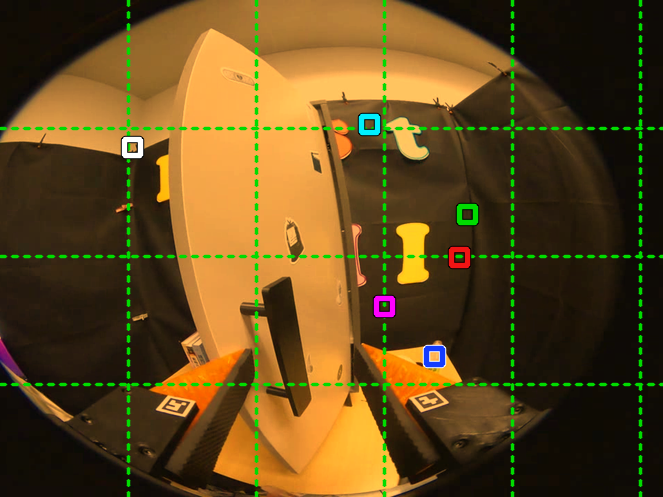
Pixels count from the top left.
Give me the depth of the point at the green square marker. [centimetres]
86.3 centimeters

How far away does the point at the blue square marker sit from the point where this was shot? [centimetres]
51.4 centimeters

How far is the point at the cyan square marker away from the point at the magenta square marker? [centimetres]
89.9 centimeters

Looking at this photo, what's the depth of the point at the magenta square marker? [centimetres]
93.3 centimeters

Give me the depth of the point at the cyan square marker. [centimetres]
83.3 centimeters

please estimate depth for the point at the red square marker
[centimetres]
89.2 centimeters

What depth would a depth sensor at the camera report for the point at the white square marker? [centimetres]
82.1 centimeters

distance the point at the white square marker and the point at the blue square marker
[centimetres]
184.4 centimeters

